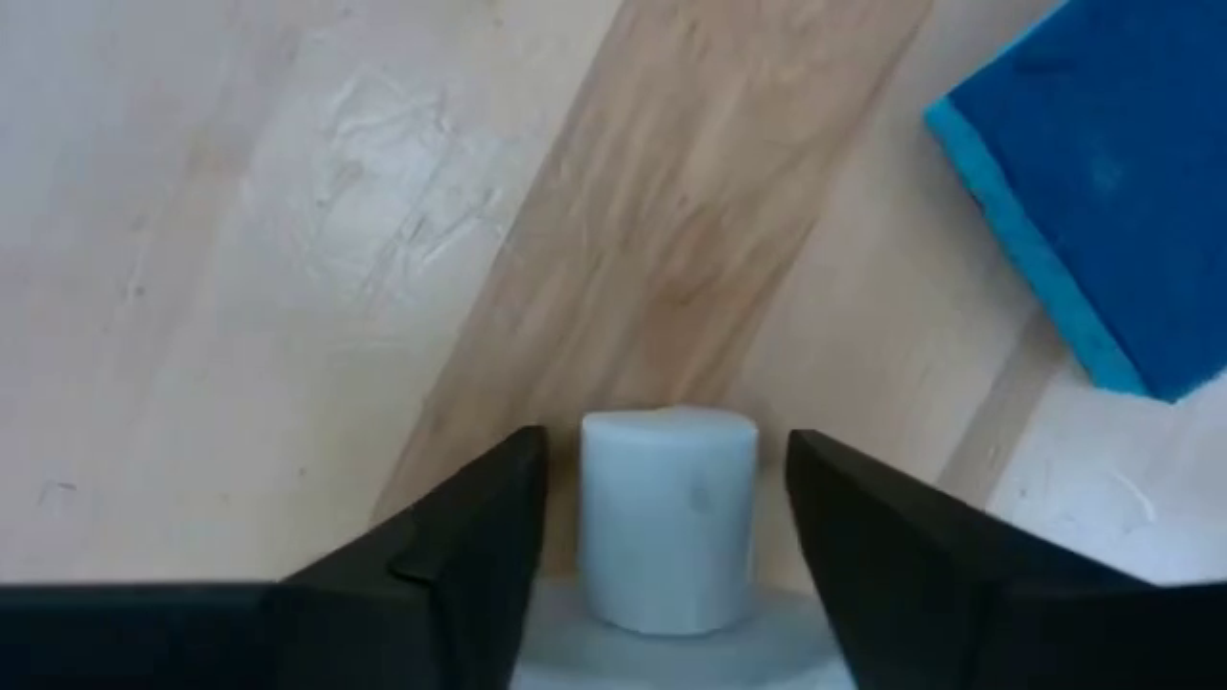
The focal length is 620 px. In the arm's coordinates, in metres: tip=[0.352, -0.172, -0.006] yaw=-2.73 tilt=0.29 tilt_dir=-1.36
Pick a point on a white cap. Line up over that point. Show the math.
White cap: at (668, 518)
Where the gripper would land: (675, 459)
Gap right in the image ≈ -0.004 m
Gap up in the image ≈ -0.004 m
Image right, in the arm's axes = (cos(yaw), sin(yaw)) = (cos(-2.73), sin(-2.73)) = (-0.916, -0.400)
Image up, in the arm's axes = (-sin(yaw), cos(yaw)) = (0.400, -0.916)
Move = gap right · image right + gap up · image up = -0.004 · (-0.916, -0.400) + (-0.004) · (0.400, -0.916) = (0.002, 0.005) m
Goal = tip + move = (0.352, -0.172) + (0.002, 0.005) = (0.354, -0.167) m
Distance to move = √(0.002² + 0.005²) = 0.005 m
Lined up before the move (within 0.02 m)? 0.005 < 0.02, so yes
